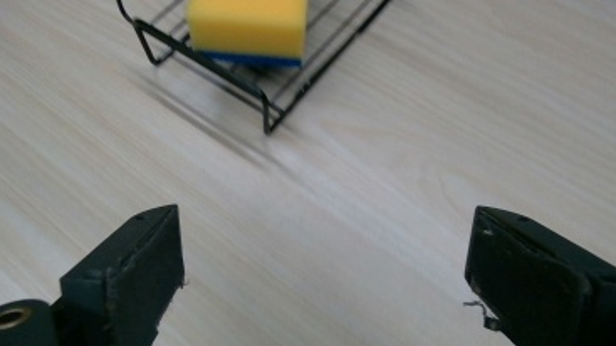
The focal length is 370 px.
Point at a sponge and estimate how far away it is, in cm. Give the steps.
Position in the image: (245, 31)
Opposite edges: (190, 32), (304, 32)
Span in pixels = 304 − 190 = 114 px
Physical span ≈ 6.6 cm
Distance from the camera = focal length × physical span / span in pixels = 370 × 6.6 / 114 = 21.4 cm
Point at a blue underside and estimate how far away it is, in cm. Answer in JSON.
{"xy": [245, 59], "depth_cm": 23.0}
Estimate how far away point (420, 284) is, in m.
0.216
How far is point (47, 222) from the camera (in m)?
0.223
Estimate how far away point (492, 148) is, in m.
0.256
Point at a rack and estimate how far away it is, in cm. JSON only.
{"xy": [329, 37], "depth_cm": 29.3}
